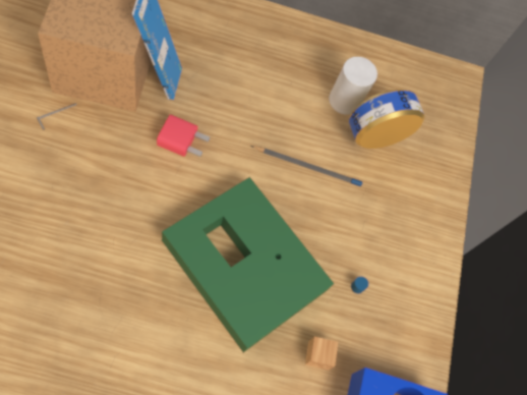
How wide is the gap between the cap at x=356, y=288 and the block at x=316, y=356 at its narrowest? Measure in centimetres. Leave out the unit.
7
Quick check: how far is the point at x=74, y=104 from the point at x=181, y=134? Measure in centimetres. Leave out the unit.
13
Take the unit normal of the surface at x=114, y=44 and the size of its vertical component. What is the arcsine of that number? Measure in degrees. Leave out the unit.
90
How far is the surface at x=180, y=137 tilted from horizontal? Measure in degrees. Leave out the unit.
1
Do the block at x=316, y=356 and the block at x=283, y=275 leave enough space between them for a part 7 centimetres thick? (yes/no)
no
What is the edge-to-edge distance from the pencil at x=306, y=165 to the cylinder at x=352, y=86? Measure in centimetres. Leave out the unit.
9
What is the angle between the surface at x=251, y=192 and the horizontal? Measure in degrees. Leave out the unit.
0
